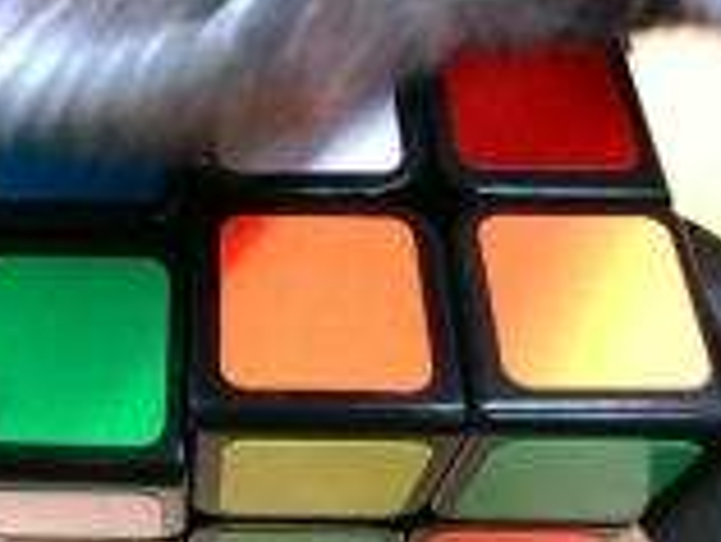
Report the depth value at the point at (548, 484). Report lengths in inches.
3.4 inches

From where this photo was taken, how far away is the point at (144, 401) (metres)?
0.077 metres

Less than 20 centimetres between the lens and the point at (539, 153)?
yep

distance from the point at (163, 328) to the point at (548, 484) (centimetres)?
3.4 centimetres

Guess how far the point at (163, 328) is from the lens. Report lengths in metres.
0.080 metres

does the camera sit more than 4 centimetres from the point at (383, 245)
yep

